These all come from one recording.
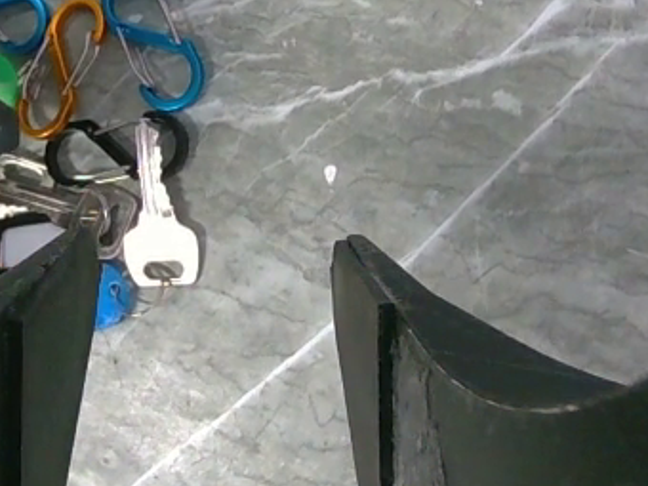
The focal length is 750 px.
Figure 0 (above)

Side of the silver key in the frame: left.
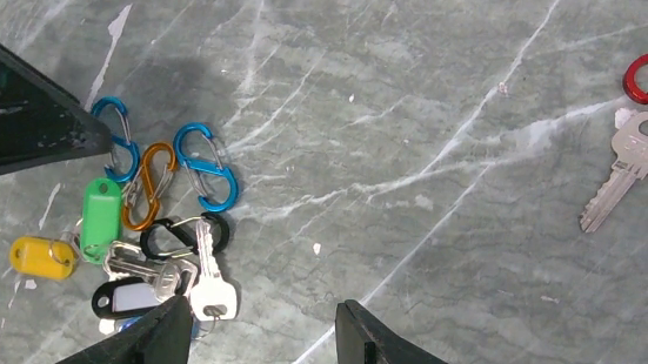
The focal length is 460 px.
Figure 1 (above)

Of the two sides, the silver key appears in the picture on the right.
